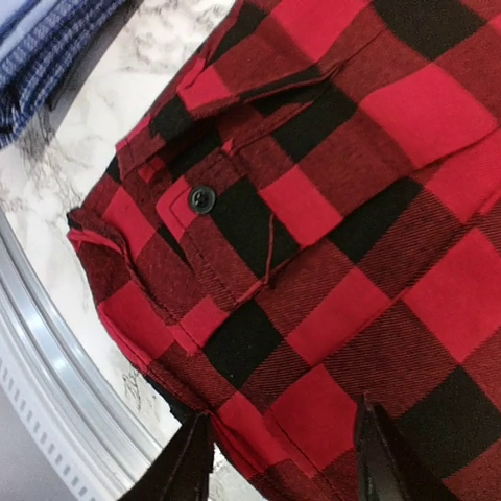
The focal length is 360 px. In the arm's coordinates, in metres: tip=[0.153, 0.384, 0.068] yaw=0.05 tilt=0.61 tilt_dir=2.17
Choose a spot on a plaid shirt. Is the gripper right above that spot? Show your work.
Plaid shirt: at (360, 203)
Going straight down, the gripper lands at: (314, 382)
Gap right in the image ≈ 0.020 m
Gap up in the image ≈ 0.071 m
Image right, in the arm's axes = (cos(yaw), sin(yaw)) = (cos(0.05), sin(0.05)) = (0.999, 0.050)
Image up, in the arm's axes = (-sin(yaw), cos(yaw)) = (-0.050, 0.999)
Move = gap right × image right + gap up × image up = 0.020 × (0.999, 0.050) + 0.071 × (-0.050, 0.999) = (0.016, 0.072) m
Target = tip + move = (0.153, 0.384) + (0.016, 0.072) = (0.169, 0.456) m
Length of the move = √(0.016² + 0.072²) = 0.074 m
Lined up (within 0.02 m)? 0.074 ≥ 0.02, so no
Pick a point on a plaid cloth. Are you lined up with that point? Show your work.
Plaid cloth: at (1, 109)
Going straight down, the gripper lands at: (314, 382)
Gap right in the image ≈ -0.181 m
Gap up in the image ≈ 0.146 m
Image right, in the arm's axes = (cos(yaw), sin(yaw)) = (cos(0.05), sin(0.05)) = (0.999, 0.050)
Image up, in the arm's axes = (-sin(yaw), cos(yaw)) = (-0.050, 0.999)
Move = gap right × image right + gap up × image up = -0.181 × (0.999, 0.050) + 0.146 × (-0.050, 0.999) = (-0.188, 0.137) m
Target = tip + move = (0.153, 0.384) + (-0.188, 0.137) = (-0.035, 0.521) m
Length of the move = √((-0.188)² + 0.137²) = 0.233 m
Lined up (within 0.02 m)? 0.233 ≥ 0.02, so no
